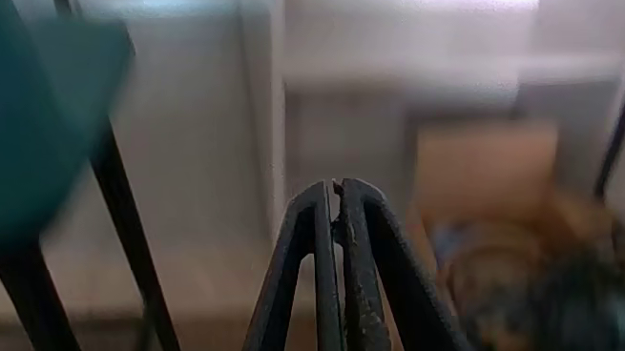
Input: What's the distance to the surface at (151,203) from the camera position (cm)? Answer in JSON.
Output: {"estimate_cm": 142.5}
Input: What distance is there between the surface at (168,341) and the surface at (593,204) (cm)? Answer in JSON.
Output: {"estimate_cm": 75.9}
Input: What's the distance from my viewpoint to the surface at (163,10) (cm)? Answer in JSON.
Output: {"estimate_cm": 257.6}
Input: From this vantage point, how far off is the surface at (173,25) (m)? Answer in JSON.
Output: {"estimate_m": 2.463}
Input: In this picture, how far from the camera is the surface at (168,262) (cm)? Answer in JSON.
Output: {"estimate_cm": 124.4}
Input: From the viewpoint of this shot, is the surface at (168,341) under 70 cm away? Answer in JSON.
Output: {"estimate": false}
